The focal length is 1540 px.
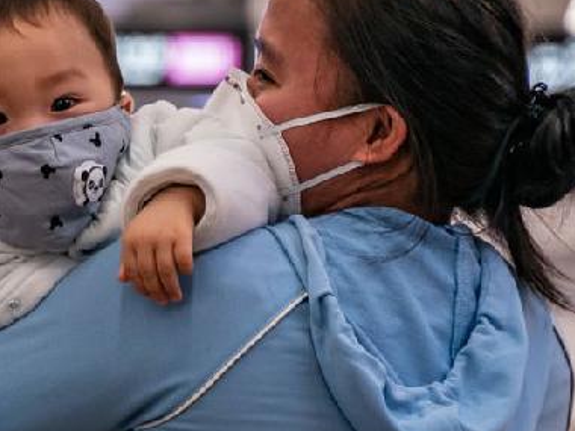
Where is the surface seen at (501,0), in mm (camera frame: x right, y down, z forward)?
(184, -185, 1342)

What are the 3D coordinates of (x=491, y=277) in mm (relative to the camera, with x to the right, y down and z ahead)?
(168, 51, 1284)

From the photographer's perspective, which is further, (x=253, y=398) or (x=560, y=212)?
(x=560, y=212)

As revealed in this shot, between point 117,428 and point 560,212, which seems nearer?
point 117,428

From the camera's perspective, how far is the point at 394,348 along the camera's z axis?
3.94 ft

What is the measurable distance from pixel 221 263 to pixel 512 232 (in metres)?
0.34

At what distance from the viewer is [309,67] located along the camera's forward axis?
132cm

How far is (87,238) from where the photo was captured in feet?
4.08

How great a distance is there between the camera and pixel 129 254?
113 cm

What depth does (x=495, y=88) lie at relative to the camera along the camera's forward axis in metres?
1.32

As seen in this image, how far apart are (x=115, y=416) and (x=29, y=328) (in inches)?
4.0

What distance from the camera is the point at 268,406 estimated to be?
114cm

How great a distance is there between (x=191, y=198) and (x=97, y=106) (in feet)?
0.65

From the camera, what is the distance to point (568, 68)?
6.96 meters

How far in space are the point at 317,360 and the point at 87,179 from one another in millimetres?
245

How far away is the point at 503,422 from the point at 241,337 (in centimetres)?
21

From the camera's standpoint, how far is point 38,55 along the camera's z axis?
1286 mm

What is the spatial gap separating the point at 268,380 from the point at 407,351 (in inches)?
5.0

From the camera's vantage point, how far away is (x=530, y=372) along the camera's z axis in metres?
1.28

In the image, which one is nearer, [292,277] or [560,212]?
[292,277]

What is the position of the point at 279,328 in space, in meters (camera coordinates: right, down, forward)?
(-0.01, 0.08, 1.15)
